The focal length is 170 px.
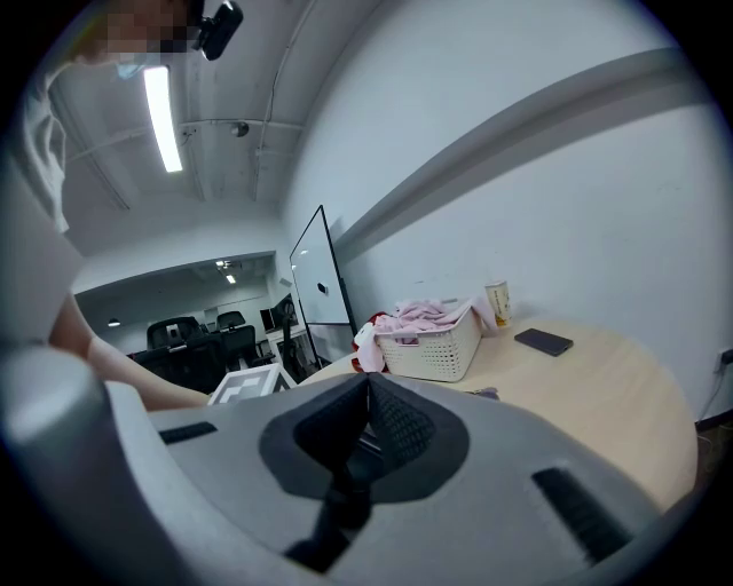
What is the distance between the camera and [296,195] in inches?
78.27

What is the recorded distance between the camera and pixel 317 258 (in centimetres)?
137.6

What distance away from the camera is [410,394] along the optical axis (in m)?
0.080

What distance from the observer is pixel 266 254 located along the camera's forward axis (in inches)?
109.99

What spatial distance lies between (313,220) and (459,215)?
1089mm

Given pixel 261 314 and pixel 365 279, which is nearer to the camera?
pixel 365 279

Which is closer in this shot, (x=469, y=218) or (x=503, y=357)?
(x=503, y=357)

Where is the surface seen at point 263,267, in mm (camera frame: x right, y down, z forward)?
(-2748, -600, 4148)

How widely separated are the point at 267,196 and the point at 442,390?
3.614m

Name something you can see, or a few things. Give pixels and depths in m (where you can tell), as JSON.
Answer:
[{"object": "paper cup", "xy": [497, 303], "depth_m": 0.516}, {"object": "white basket", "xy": [441, 350], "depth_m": 0.354}, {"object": "table", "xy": [594, 401]}, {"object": "dark phone", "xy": [543, 340]}]

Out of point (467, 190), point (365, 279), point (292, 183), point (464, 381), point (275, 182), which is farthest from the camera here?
point (275, 182)

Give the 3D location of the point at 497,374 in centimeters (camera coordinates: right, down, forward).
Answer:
(29.2, 19.2, 31.4)

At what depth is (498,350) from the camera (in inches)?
15.80

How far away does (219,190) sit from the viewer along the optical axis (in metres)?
2.193

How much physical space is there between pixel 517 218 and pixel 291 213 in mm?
2563

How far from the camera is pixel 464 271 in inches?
29.36

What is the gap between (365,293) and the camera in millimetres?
1434

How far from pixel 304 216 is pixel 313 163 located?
0.626 m
